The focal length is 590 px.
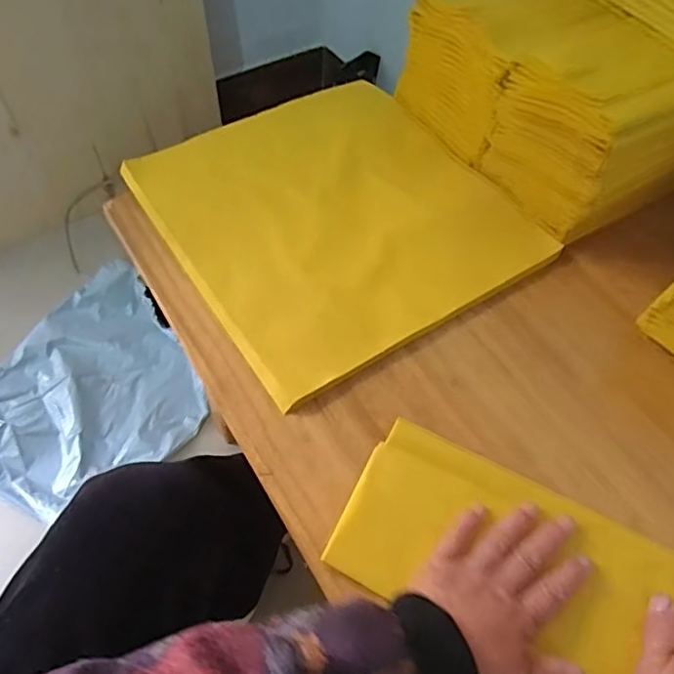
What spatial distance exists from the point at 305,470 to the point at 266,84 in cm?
107.8

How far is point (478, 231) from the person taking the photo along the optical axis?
21.56 inches

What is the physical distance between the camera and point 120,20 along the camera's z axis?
0.962m

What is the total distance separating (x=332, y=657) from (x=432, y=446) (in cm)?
19.2

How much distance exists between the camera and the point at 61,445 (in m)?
0.906

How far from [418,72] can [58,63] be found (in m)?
0.662

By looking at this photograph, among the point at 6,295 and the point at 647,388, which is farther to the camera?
the point at 6,295

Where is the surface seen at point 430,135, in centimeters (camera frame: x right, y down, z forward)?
(10.0, -21.6, 62.7)

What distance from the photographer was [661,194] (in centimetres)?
59.7

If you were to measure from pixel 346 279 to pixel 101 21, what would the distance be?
2.422 ft

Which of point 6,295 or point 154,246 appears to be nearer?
point 154,246

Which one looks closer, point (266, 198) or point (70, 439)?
point (266, 198)

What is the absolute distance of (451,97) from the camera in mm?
591

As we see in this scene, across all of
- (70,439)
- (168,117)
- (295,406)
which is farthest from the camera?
(168,117)

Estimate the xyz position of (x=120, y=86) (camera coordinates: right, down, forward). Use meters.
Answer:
(-0.379, -0.438, 1.027)

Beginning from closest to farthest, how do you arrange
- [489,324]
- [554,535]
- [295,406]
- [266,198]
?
[554,535] → [295,406] → [489,324] → [266,198]

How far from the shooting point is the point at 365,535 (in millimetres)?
405

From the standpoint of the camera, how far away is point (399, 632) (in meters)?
0.308

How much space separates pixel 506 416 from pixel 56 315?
32.24 inches

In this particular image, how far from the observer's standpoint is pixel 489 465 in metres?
0.444

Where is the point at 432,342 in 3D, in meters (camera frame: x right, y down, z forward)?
(0.081, 0.005, 0.496)

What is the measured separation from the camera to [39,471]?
2.899 feet

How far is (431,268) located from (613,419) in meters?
0.196
